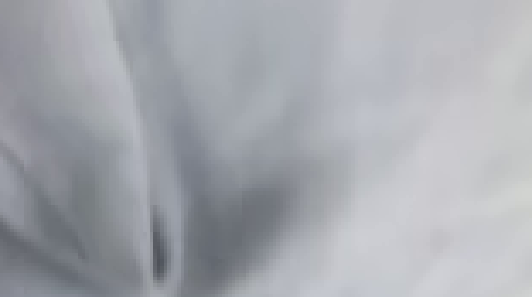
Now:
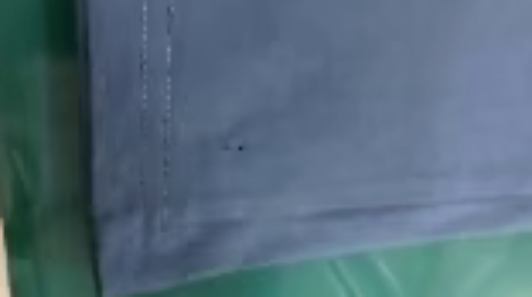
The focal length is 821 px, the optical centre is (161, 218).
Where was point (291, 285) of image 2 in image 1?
out of view
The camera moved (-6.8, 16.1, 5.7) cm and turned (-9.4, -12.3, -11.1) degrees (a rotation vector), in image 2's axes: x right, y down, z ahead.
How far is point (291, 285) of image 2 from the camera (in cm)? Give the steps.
Same point in image 1: out of view, so can't triangulate
Depth by eye: about 26.7 cm
